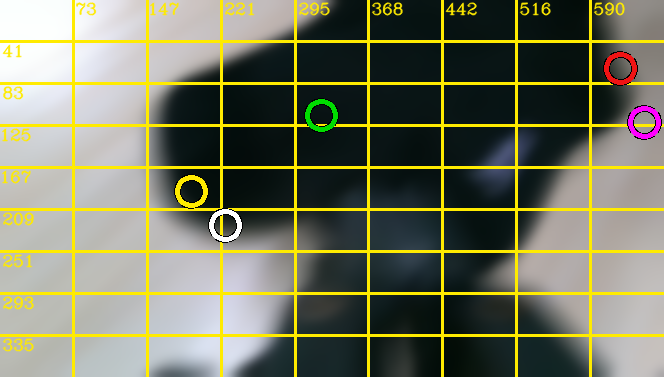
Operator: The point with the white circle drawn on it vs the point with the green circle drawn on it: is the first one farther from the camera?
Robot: Yes.
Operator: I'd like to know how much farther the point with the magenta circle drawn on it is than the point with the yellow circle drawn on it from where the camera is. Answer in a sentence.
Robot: The distance from the camera to the point with the magenta circle drawn on it exceeds that to the point with the yellow circle drawn on it by 59 millimetres.
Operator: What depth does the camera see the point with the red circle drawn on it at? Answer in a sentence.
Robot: Relative to the camera, the point with the red circle drawn on it sits at a depth of 263 millimetres.
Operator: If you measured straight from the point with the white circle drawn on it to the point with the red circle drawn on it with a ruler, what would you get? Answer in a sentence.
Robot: From the point with the white circle drawn on it to the point with the red circle drawn on it it is 227 millimetres.
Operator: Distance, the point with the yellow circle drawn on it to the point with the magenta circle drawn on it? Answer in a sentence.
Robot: A string stretched from the point with the yellow circle drawn on it to the point with the magenta circle drawn on it would measure 223 millimetres.
